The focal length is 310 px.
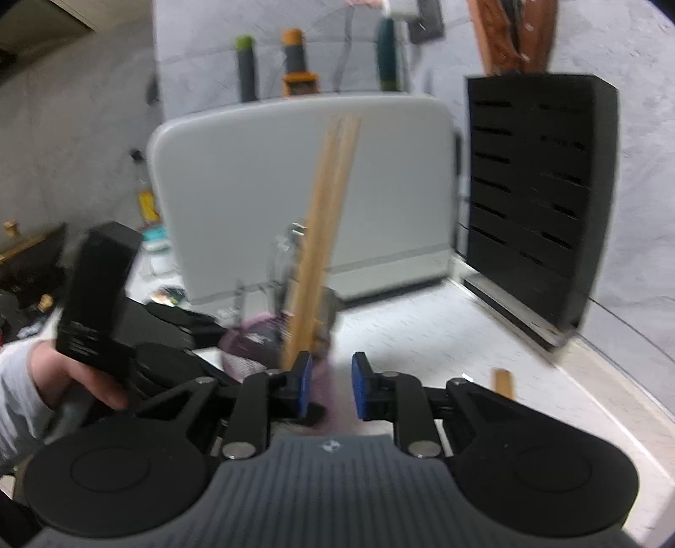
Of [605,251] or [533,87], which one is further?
[605,251]

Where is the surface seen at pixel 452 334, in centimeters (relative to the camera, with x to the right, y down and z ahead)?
(15.1, 6.3, 38.1)

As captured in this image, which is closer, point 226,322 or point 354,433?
point 354,433

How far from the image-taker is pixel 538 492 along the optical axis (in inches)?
1.56

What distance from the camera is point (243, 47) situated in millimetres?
302

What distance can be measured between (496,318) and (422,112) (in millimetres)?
293

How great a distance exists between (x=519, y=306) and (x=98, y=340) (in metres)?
0.40

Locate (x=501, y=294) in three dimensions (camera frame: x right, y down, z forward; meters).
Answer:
(0.202, 0.012, 0.345)

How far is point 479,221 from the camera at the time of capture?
0.33 metres

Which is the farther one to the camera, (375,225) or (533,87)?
(375,225)

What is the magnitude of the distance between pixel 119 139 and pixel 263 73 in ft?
2.24

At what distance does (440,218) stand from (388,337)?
18.4cm

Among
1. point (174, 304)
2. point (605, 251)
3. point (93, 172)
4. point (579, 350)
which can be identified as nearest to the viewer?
point (605, 251)

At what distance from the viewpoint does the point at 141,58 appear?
643 millimetres

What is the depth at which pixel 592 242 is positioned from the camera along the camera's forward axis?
210mm

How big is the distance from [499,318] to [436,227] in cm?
15.7

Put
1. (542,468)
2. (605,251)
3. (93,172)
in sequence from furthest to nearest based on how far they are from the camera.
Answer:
1. (93,172)
2. (605,251)
3. (542,468)

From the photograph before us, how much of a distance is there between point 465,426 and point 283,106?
1.113 feet

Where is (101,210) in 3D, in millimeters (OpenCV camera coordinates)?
(-783, -252, 828)

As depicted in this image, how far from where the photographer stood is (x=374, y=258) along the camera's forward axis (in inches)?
16.84

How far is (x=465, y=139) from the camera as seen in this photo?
376 millimetres

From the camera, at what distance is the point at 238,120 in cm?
29.4

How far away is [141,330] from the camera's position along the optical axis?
186mm
